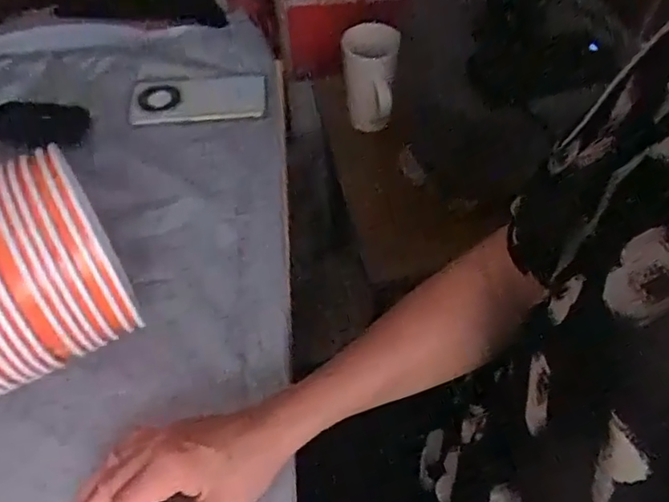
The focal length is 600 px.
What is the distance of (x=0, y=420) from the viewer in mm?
482

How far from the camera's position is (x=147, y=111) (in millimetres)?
696

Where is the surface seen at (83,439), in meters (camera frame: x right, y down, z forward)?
(-0.199, 0.150, 0.476)

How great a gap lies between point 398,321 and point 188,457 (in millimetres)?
183

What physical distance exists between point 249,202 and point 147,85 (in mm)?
219

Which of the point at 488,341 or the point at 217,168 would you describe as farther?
the point at 217,168

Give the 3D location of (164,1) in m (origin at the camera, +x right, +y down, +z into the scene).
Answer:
(-0.341, -0.500, 1.196)

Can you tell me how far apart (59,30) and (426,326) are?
704 mm

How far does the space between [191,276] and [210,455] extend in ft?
0.690

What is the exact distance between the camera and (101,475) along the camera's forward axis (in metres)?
0.434

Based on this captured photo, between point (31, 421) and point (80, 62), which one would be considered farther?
point (80, 62)

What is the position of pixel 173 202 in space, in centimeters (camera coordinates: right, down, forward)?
(-16.7, -5.0, 62.1)

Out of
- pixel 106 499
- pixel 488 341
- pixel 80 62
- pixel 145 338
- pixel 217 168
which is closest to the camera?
pixel 106 499

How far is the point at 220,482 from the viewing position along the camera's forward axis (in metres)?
0.413

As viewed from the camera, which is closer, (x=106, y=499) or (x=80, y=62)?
(x=106, y=499)

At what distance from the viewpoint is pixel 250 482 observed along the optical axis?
0.424 meters

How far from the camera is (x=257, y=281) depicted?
579mm

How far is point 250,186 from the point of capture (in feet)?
2.163

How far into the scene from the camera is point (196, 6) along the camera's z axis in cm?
122.5

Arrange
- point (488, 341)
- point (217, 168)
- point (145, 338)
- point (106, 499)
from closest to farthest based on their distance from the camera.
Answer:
1. point (106, 499)
2. point (488, 341)
3. point (145, 338)
4. point (217, 168)

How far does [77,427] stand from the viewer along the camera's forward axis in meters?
0.480

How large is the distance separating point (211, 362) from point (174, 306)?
7.2 centimetres

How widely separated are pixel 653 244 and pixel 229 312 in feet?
1.218
